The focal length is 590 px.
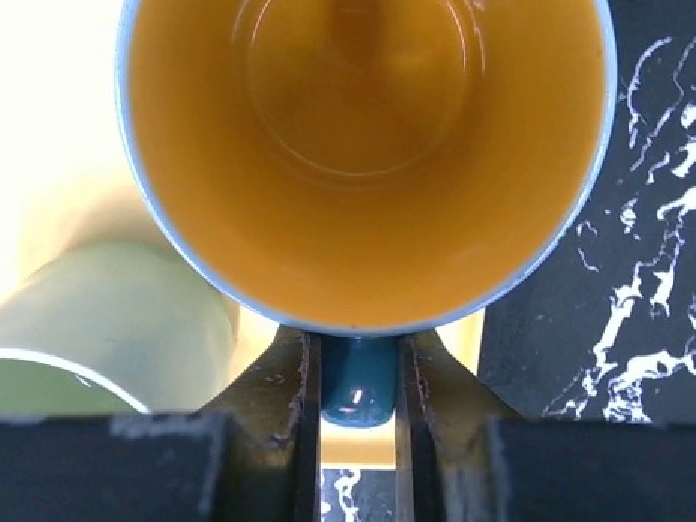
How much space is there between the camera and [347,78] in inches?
6.14

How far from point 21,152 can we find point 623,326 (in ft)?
0.824

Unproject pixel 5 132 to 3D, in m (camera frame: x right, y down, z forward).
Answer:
(-0.125, -0.047, 0.216)

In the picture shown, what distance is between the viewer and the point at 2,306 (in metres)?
0.183

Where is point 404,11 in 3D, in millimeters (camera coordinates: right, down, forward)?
(15, -65, 149)

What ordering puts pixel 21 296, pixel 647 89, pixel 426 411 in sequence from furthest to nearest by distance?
1. pixel 647 89
2. pixel 21 296
3. pixel 426 411

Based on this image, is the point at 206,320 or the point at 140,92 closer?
the point at 140,92

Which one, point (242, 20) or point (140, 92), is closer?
point (140, 92)

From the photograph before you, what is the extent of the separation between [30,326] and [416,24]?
5.30 inches

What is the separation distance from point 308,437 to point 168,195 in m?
0.053

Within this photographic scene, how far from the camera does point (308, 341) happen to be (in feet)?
0.371

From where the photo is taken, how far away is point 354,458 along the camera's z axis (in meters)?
0.270

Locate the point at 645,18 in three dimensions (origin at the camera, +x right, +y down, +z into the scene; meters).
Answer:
(0.105, -0.086, 0.199)

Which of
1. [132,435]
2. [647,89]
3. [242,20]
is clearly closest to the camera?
[132,435]

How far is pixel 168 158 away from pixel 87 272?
11.3 centimetres

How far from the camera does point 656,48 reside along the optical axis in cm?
20.3

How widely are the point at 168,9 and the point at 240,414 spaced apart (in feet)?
0.228

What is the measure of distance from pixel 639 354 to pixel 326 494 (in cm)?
21.0

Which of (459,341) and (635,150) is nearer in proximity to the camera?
(635,150)

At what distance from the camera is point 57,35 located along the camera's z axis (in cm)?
20.1

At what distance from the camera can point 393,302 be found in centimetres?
11.7

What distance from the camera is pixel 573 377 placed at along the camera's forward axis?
26.1cm

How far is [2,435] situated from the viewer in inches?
1.38
